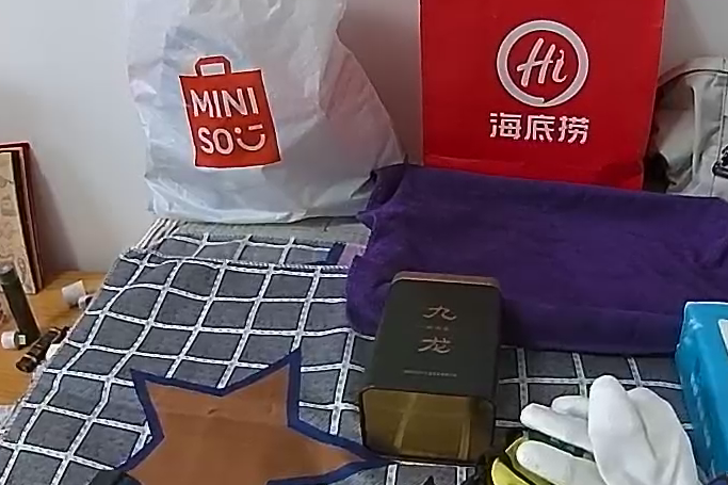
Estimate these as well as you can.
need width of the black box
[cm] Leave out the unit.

7.6

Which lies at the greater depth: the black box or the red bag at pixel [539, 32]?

red bag

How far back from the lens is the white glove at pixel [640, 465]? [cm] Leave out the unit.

31.6

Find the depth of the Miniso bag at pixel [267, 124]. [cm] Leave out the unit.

53.2

